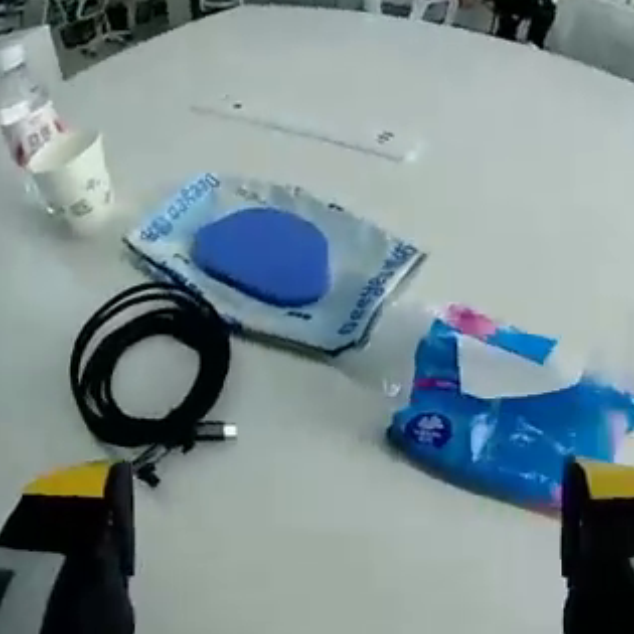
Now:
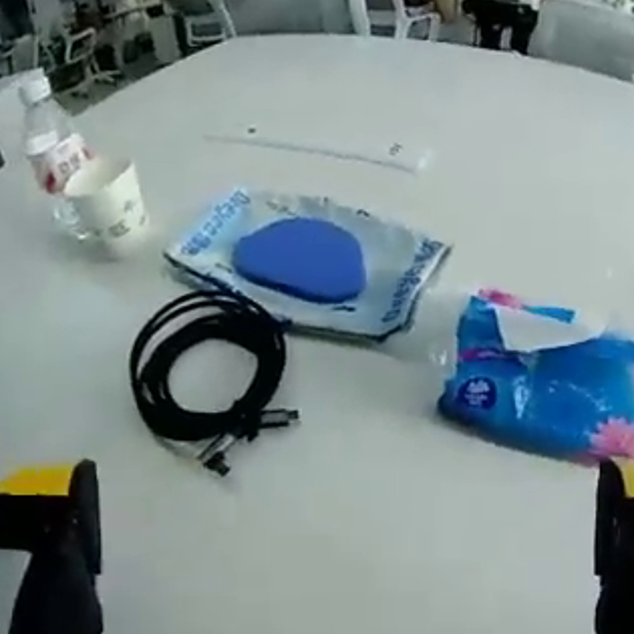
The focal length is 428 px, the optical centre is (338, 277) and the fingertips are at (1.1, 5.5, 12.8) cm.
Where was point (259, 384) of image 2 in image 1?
[198, 391]
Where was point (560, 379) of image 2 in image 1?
[527, 419]
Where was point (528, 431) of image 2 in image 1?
[484, 475]
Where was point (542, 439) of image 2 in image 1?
[499, 486]
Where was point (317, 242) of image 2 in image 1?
[281, 236]
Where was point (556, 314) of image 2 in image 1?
[528, 350]
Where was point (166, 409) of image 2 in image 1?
[104, 410]
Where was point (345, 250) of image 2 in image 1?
[310, 248]
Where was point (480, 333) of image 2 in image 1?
[439, 361]
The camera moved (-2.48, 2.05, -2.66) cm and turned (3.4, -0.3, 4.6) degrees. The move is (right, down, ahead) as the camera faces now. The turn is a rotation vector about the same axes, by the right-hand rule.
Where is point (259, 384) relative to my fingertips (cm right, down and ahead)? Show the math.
Match in image 1: (198, 391)
Lens distortion: too large to triangulate
Depth ≈ 25.1 cm
Right of the camera ≈ -4.8 cm
Down from the camera ≈ 6.5 cm
Offset = (right, down, depth) − fingertips = (-4.8, 6.5, 25.1) − (1.1, 5.5, 12.8) = (-5.9, 1.0, 12.3) cm
Between the fingers? no
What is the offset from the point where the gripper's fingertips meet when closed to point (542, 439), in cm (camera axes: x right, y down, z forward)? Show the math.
Match in image 1: (499, 486)
Lens distortion: noticeable, but triangulation still works here
With the camera's turn undone = (499, 486) rotated by (-3.4, 0.3, -4.6) degrees = (524, 505)
Parallax in y = 505 − 439 = 66 px
Pixels from centre = 505 − 277 = 228 px
Depth = (focal length × move down − pixels from centre × move ahead) ÷ parallax = (428 × 2.05 − 228 × (-2.66)) ÷ 66 = (877.4 − (-606.48)) ÷ 66 = 1483.88 ÷ 66 = 22.5 cm
Right of the camera ≈ 12.4 cm
Down from the camera ≈ 9.8 cm
Offset = (right, down, depth) − fingertips = (12.4, 9.8, 22.5) − (1.1, 5.5, 12.8) = (11.3, 4.3, 9.7) cm
Between the fingers? no
